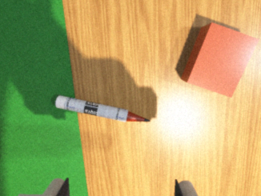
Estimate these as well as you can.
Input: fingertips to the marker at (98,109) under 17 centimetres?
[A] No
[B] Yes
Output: B
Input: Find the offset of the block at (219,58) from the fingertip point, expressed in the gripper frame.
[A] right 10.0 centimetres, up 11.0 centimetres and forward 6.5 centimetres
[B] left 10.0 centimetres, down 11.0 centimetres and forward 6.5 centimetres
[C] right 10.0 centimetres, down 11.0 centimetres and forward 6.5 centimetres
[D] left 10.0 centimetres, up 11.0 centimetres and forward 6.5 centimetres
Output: A
